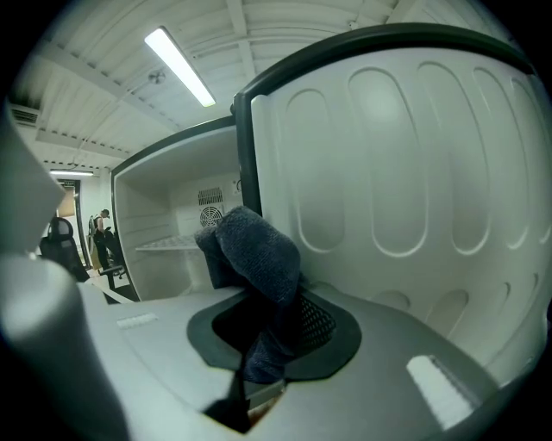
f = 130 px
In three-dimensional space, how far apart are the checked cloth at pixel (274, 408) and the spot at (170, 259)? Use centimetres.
Not in frame.
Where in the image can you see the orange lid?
Not in frame.
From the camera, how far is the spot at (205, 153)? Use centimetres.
23.6 centimeters.
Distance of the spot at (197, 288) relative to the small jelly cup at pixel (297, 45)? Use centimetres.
Small jelly cup not visible.
